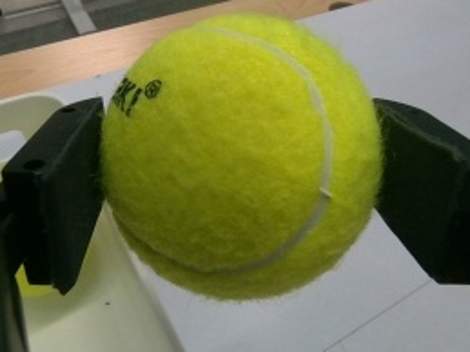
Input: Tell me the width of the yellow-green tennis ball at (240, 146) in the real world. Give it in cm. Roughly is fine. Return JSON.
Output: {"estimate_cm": 5}
